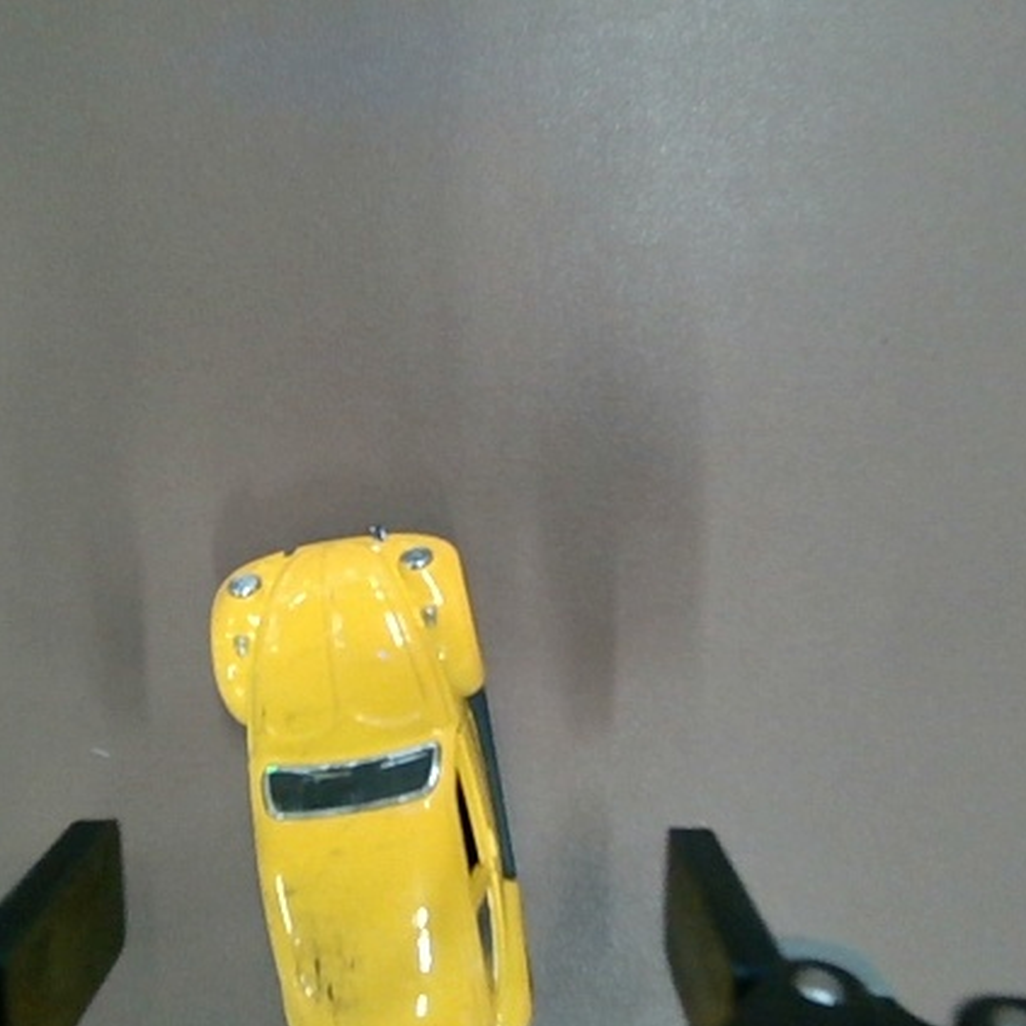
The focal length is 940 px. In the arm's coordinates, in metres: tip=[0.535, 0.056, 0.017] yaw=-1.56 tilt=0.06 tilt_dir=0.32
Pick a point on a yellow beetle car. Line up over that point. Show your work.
Yellow beetle car: pixel (343, 641)
Going straight down, the gripper lands at: (402, 847)
Error right in the picture ≈ -0.009 m
Error up in the picture ≈ 0.037 m
Picture right, in the arm's axes = (cos(yaw), sin(yaw)) = (cos(-1.56), sin(-1.56)) = (0.011, -1.000)
Picture up, in the arm's axes = (-sin(yaw), cos(yaw)) = (1.000, 0.011)
Move = error right × picture right + error up × picture up = -0.009 × (0.011, -1.000) + 0.037 × (1.000, 0.011) = (0.037, 0.009) m
Goal = tip + move = (0.535, 0.056) + (0.037, 0.009) = (0.572, 0.065) m
Length of the move = √(0.037² + 0.009²) = 0.038 m
Lined up before the move (within 0.02 m)? 0.038 ≥ 0.02, so no
